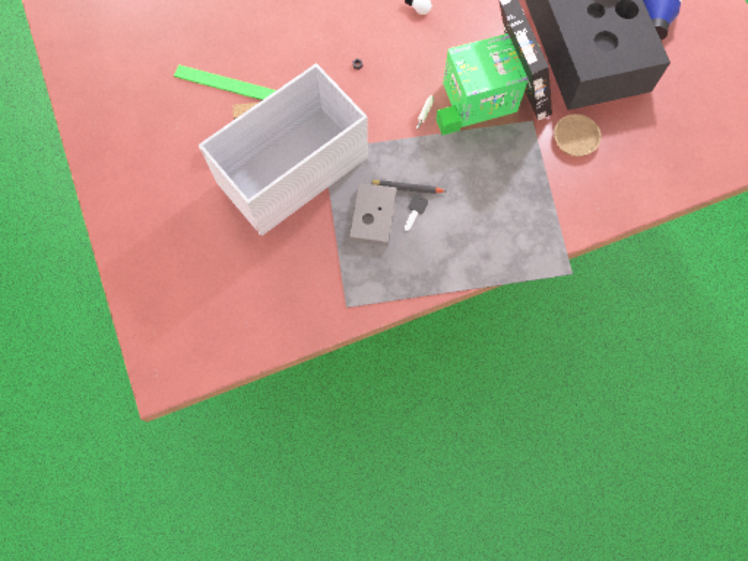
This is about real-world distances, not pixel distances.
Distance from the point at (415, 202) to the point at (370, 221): 6.4 cm
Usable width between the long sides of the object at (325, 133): 9.0 cm
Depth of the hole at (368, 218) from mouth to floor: 1.0 cm
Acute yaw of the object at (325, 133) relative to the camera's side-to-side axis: 40°
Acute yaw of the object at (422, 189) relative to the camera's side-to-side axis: 7°
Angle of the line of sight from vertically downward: 19°
